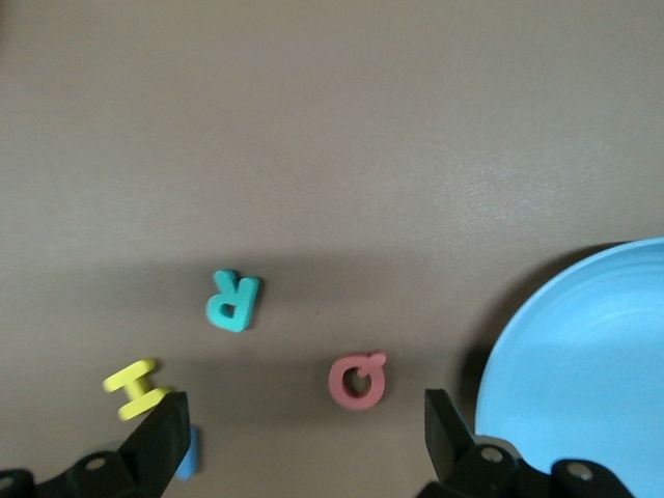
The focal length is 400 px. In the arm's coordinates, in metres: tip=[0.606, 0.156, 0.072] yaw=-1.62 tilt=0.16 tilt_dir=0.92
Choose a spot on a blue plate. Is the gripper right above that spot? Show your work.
Blue plate: at (573, 386)
Spot straight below the gripper: (332, 346)
Offset right in the picture ~ 0.134 m
Offset up in the picture ~ -0.018 m
Picture right, in the arm's axes = (cos(yaw), sin(yaw)) = (cos(-1.62), sin(-1.62)) = (-0.049, -0.999)
Picture up, in the arm's axes = (-sin(yaw), cos(yaw)) = (0.999, -0.049)
Move = offset right * picture right + offset up * picture up = 0.134 * (-0.049, -0.999) + (-0.018) * (0.999, -0.049) = (-0.025, -0.133) m
Target = tip + move = (0.606, 0.156) + (-0.025, -0.133) = (0.581, 0.023) m
Length of the move = sqrt((-0.025)**2 + (-0.133)**2) = 0.135 m
Lined up (within 0.02 m)? 0.135 >= 0.02, so no
